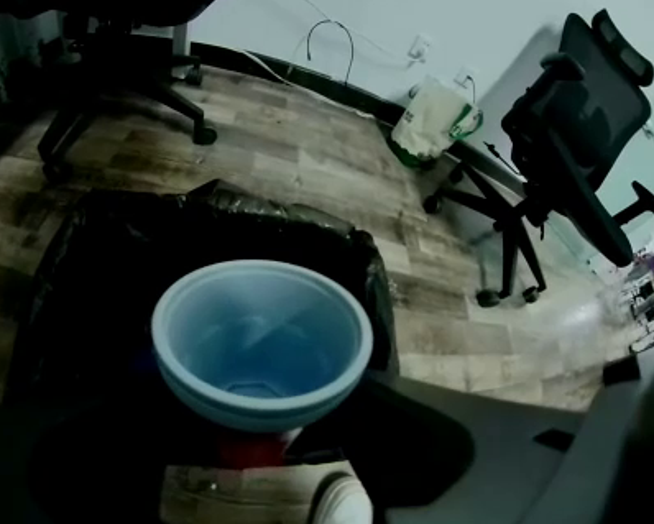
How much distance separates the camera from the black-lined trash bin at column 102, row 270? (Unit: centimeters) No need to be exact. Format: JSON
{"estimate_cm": 16}
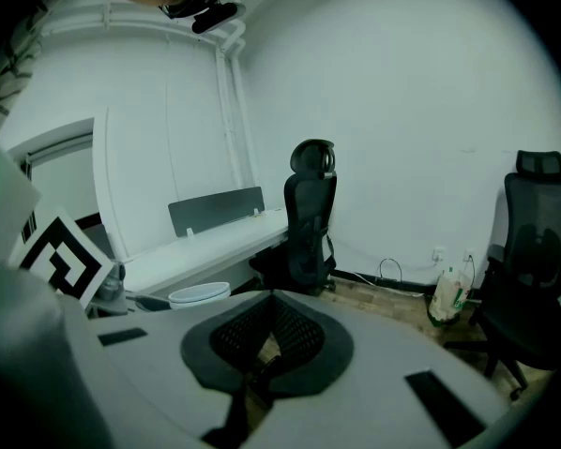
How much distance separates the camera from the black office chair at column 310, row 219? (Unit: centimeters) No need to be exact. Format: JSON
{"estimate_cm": 84}
